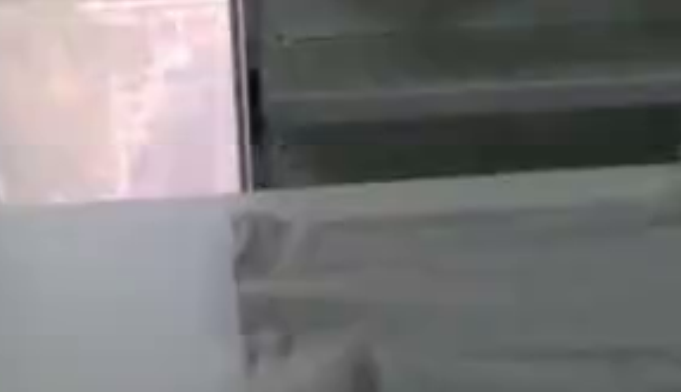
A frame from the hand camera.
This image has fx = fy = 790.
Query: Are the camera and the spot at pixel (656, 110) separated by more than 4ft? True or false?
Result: true
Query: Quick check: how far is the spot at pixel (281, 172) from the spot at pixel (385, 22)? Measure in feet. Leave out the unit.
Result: 1.1
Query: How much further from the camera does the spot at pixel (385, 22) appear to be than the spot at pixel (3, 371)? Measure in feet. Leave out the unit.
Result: 3.7
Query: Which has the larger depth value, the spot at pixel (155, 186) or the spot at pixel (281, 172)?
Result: spot at pixel (155, 186)
